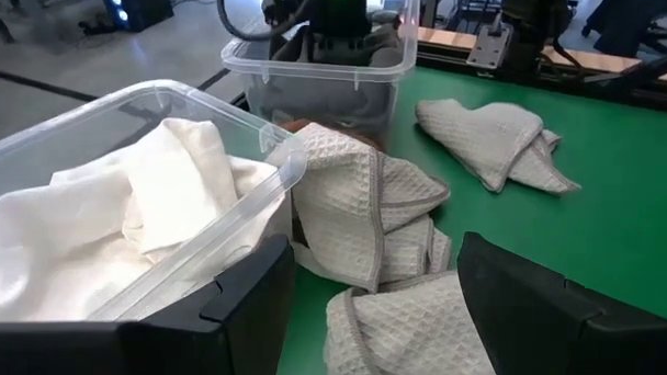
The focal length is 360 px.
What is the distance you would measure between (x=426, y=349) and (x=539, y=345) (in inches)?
7.41

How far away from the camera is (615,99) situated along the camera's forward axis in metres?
0.56

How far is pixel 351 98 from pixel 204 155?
15.5 centimetres

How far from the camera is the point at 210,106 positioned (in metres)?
0.29

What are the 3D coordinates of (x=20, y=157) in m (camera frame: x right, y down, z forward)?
(-0.229, -0.022, 0.263)

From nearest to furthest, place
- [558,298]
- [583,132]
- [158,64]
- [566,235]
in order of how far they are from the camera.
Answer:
[558,298]
[566,235]
[583,132]
[158,64]

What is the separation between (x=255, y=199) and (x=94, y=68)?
325.5 cm

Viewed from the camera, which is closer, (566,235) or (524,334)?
(524,334)

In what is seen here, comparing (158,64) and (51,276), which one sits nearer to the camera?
(51,276)

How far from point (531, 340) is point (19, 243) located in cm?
28.7

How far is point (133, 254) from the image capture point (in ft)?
0.81

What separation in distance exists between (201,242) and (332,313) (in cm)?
11.4

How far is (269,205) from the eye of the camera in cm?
23.2

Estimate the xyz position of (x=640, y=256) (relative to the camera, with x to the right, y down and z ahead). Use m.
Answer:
(0.313, 0.070, 0.350)

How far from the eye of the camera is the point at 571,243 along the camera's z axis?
1.194 feet

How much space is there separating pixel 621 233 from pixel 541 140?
0.13m

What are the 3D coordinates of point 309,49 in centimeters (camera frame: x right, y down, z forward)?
(-2.5, -14.7, 38.1)

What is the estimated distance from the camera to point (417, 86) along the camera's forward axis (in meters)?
0.62

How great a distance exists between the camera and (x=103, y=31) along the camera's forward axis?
3367 millimetres

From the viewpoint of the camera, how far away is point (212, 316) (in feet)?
0.20

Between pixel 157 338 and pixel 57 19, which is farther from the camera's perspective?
pixel 57 19

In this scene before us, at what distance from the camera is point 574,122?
526 millimetres

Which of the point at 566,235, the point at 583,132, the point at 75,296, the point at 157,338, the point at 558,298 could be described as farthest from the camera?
the point at 583,132
